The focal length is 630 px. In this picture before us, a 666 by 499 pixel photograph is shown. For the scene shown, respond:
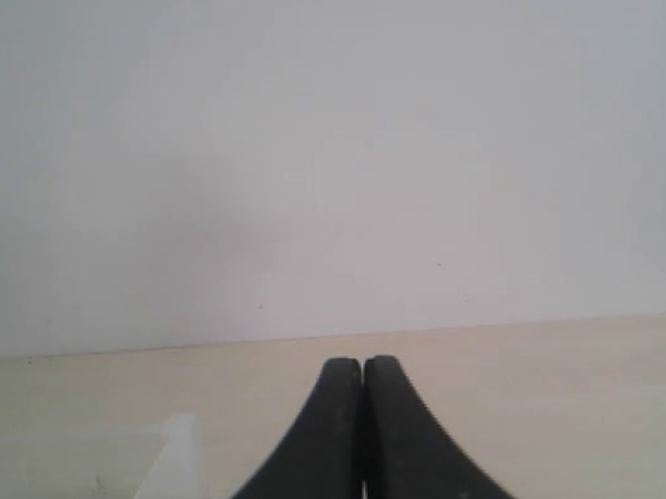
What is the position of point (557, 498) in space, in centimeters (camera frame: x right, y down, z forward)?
(16.2, 17.9, 46.0)

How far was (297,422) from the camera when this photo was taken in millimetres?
90

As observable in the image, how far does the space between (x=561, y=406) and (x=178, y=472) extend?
0.336 meters

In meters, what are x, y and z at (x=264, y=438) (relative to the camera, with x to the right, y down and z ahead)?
(-0.059, 0.164, 0.560)

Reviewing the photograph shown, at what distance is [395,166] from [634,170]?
0.256 metres

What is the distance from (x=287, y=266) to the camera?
71.2cm

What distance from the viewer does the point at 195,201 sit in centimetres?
68.6

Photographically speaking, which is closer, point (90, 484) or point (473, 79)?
point (90, 484)

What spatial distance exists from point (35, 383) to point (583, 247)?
2.007 ft

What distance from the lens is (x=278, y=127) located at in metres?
0.654

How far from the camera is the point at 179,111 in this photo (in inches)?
25.61

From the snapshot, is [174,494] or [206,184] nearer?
[174,494]

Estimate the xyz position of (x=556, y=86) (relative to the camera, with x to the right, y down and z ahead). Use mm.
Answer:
(228, -167, 636)

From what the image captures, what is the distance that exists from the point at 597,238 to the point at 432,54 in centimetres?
27.6

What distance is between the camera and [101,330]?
747 mm

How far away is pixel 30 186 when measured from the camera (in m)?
0.684

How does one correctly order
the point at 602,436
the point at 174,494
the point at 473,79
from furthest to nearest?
the point at 473,79
the point at 602,436
the point at 174,494

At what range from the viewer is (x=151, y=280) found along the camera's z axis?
0.722 metres

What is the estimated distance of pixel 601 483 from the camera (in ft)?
1.546

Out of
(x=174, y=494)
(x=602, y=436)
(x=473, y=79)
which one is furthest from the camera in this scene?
(x=473, y=79)

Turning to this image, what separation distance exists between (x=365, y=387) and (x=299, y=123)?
572 millimetres

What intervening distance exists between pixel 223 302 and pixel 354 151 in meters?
0.231

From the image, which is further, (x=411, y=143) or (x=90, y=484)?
(x=411, y=143)
